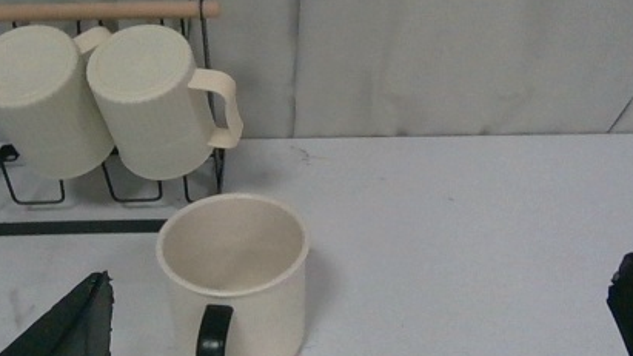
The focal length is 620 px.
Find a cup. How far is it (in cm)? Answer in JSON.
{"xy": [231, 276], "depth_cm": 45.4}
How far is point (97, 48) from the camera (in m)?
0.427
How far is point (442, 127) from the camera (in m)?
0.636
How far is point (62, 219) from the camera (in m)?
0.524
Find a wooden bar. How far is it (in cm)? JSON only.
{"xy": [65, 10], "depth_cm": 48.0}
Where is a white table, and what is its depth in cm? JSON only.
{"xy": [488, 210], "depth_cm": 54.0}
